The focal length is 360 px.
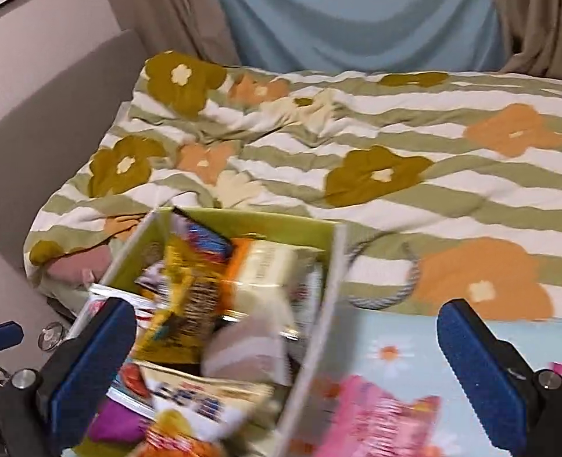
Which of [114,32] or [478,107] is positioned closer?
[478,107]

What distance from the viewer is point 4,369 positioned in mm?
987

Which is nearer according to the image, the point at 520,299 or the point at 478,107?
the point at 520,299

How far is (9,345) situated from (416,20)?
1.550 metres

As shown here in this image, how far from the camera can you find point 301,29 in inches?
54.24

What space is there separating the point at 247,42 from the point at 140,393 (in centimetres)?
157.7

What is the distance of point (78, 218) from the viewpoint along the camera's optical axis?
85.4cm

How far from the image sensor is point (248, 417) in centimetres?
25.5

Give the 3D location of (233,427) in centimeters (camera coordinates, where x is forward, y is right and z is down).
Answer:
(24.5, -3.7, 15.5)

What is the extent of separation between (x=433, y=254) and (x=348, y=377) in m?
0.388

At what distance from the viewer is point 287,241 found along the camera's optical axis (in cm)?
40.1

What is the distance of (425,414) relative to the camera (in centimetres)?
26.0

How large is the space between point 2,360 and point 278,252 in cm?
133.4

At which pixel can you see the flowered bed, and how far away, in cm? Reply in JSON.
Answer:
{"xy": [457, 175], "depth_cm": 72.4}

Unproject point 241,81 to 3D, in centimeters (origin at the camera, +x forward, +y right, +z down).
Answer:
(118.3, -14.2, -51.9)

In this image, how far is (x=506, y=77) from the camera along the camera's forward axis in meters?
0.951

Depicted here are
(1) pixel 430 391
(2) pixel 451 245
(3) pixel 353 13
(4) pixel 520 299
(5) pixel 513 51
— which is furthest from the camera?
(3) pixel 353 13

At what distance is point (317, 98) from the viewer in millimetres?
1075
